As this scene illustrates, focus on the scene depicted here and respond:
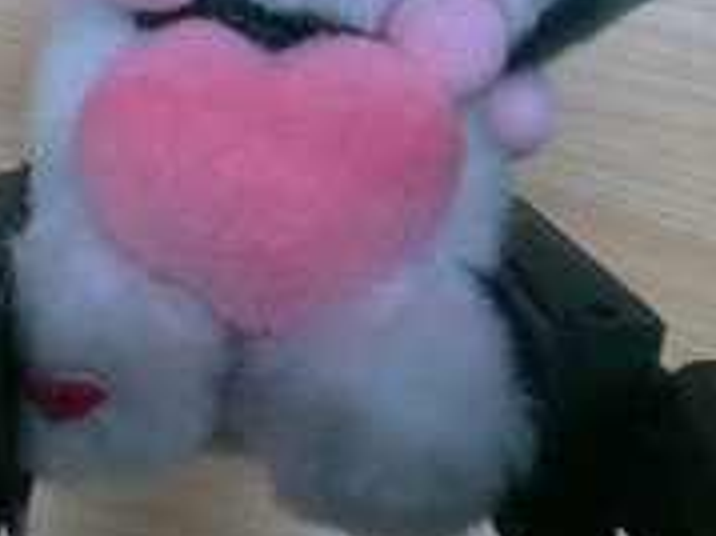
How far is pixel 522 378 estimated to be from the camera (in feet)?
0.27

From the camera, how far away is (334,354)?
0.234ft

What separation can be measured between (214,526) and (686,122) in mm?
104

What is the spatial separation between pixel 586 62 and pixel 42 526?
120mm

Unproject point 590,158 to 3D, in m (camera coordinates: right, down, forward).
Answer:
(0.038, -0.019, 0.157)

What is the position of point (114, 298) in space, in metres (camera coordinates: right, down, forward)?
(-0.020, 0.003, 0.069)

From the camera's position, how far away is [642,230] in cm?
16.0

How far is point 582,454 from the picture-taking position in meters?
0.08

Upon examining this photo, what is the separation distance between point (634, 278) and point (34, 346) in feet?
0.38

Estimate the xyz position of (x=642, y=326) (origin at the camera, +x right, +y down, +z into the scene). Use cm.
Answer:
(2.3, 0.5, 8.0)

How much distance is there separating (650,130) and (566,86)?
1.6 centimetres

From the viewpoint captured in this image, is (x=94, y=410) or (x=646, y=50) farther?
(x=646, y=50)

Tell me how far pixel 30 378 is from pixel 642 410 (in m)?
0.05

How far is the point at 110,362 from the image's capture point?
0.07m

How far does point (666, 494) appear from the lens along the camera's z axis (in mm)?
77

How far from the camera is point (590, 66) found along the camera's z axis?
15.5 cm

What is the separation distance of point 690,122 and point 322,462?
0.11 meters

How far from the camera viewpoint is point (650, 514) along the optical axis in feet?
0.26

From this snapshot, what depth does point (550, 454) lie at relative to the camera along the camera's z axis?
83mm

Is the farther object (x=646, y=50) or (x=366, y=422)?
(x=646, y=50)
